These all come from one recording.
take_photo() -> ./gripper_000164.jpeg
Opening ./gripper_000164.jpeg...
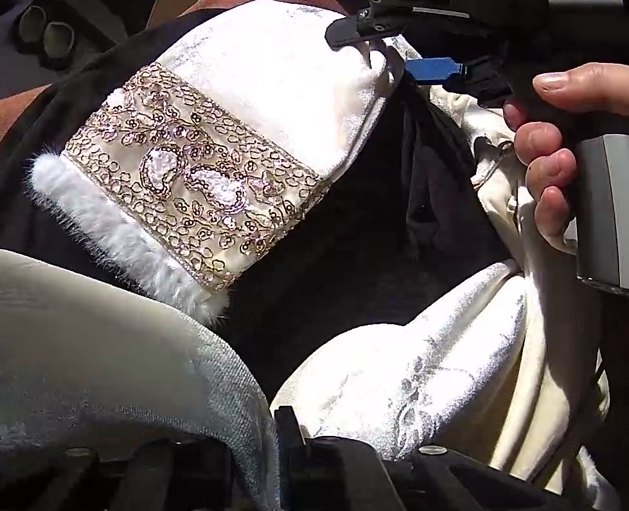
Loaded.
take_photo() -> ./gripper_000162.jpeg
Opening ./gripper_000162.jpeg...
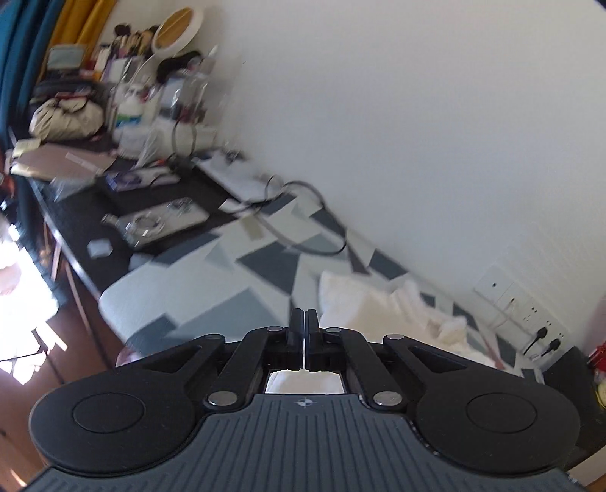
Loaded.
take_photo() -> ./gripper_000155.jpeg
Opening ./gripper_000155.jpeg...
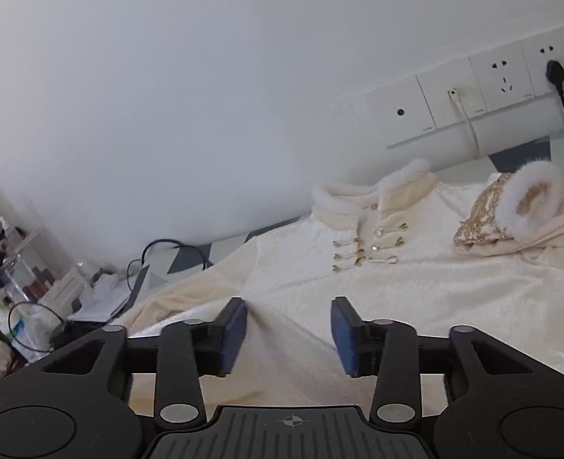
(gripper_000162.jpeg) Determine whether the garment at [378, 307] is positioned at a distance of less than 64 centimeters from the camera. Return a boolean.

True

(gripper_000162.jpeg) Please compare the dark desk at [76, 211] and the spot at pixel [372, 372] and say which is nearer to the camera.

The spot at pixel [372, 372].

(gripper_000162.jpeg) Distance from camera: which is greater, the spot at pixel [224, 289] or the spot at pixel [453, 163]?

The spot at pixel [453, 163].

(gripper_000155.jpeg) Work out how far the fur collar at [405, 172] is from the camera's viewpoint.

Around 45.6 centimeters.

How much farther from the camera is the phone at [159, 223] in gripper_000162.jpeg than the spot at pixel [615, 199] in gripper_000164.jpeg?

26.4 centimeters.

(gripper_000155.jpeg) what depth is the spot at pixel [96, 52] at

Around 57.0 centimeters.

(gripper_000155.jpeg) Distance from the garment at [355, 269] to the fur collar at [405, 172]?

Around 14.2 centimeters.

